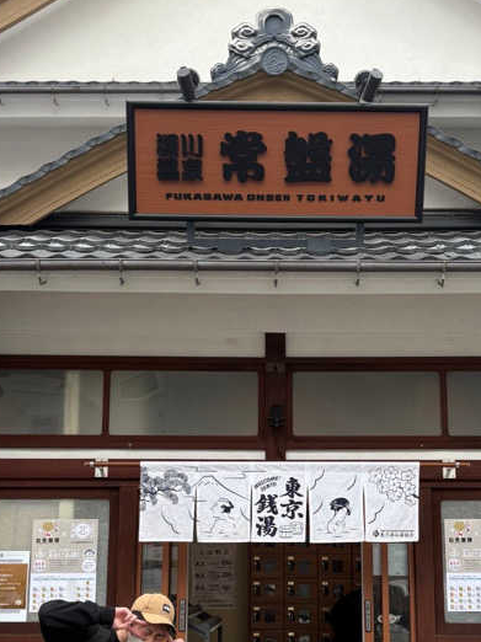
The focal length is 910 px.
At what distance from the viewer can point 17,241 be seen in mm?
7044

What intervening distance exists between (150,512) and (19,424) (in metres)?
1.51

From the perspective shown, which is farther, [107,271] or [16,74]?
[16,74]

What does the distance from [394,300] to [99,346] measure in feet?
8.36

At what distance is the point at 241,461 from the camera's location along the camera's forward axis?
7.29 m

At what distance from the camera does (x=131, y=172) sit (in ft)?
24.1

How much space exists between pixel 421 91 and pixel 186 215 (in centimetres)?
328

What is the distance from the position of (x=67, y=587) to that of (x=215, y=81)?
15.0 ft

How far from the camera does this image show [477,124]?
9.65 meters

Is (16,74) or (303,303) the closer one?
(303,303)

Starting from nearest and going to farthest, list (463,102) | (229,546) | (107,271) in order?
(107,271) < (463,102) < (229,546)

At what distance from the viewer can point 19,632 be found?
7294mm

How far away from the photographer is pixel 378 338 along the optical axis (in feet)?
25.5

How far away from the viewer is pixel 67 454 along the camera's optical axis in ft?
25.0

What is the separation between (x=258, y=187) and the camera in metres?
7.44

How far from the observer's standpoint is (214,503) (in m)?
7.03

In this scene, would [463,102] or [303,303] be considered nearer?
[303,303]

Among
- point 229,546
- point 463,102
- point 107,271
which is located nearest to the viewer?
point 107,271

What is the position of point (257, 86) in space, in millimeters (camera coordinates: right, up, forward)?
(160, 2080, 8389)

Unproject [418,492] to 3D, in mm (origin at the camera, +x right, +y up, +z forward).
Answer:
(1433, -1378, 7154)

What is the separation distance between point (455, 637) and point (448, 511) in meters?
1.04

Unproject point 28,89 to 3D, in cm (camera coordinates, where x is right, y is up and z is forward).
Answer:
(-212, 231, 952)

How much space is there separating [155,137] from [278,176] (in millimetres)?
1020
